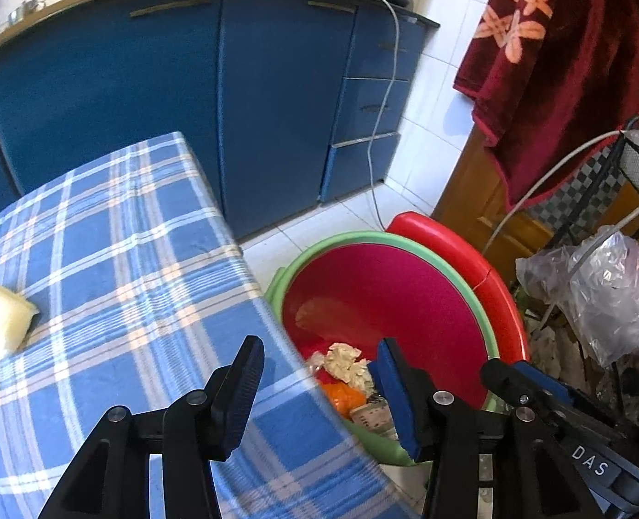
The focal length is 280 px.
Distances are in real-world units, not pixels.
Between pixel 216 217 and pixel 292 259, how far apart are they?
703 mm

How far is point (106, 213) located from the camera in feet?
0.68

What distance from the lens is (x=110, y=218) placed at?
0.20m

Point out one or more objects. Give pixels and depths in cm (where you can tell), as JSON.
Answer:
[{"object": "dark red towel", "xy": [560, 47]}, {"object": "blue checked tablecloth", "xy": [123, 254], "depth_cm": 18.2}, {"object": "white cable", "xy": [382, 107]}]

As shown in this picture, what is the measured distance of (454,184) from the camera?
93.4cm

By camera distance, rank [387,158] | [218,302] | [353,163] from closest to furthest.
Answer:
[218,302] < [353,163] < [387,158]

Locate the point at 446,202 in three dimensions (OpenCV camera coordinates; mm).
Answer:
(486, -224, 1002)

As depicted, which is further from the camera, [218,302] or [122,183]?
[122,183]

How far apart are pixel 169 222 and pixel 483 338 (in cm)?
33.7

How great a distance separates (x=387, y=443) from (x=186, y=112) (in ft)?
2.04

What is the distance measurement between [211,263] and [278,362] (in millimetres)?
85

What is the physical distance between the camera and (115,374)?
128 millimetres

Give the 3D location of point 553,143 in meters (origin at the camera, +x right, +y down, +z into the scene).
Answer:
(0.623, -0.319, 0.520)

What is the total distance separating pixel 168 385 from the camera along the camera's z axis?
133 millimetres

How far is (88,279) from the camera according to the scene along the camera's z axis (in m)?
0.16

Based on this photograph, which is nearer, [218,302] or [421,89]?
[218,302]

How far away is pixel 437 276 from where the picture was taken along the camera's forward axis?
1.070 feet

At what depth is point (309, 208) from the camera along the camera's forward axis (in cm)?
108.5
